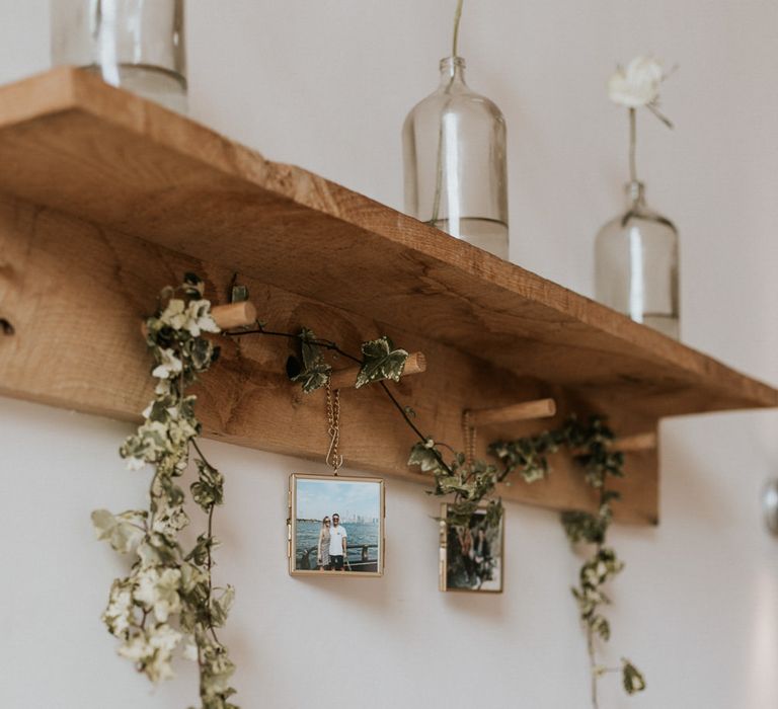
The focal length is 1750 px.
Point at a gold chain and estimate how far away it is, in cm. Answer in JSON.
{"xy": [333, 428], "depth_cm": 144.0}
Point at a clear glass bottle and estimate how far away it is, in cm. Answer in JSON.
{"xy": [457, 162], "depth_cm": 154.5}
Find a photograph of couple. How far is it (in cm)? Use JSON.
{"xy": [336, 526], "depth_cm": 142.0}
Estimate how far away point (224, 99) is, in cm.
143.5
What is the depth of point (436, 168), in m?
1.55
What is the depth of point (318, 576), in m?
1.44
